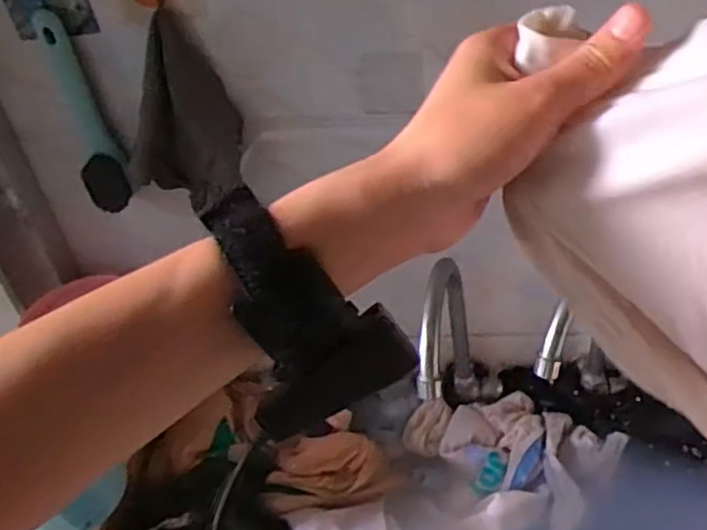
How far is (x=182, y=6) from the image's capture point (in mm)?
559

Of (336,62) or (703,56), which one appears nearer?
(703,56)

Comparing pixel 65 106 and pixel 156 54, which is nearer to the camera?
pixel 156 54

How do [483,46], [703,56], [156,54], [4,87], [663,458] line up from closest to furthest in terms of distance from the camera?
1. [703,56]
2. [483,46]
3. [156,54]
4. [4,87]
5. [663,458]

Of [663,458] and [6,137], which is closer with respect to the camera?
[6,137]

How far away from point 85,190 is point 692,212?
0.574m

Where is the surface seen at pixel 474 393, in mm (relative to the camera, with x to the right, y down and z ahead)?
(146, 153, 791)

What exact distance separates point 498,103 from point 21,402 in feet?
0.627

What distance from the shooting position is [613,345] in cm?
29.2

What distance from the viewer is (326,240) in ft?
0.787

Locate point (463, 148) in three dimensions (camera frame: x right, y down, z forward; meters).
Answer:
(0.040, -0.042, 0.233)

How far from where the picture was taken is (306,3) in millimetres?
569

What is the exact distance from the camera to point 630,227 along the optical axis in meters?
0.253

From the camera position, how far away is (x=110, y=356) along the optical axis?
0.234 metres

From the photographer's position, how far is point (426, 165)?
0.775 feet

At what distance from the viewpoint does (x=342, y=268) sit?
25.0 cm

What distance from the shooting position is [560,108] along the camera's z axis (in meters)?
0.238

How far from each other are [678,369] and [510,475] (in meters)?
0.472

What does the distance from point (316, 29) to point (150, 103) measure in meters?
0.163

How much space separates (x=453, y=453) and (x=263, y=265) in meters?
0.570

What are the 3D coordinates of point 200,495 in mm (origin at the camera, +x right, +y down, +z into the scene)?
(-162, 246, 732)

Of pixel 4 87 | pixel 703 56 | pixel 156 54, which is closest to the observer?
pixel 703 56

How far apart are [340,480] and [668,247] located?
0.575 metres
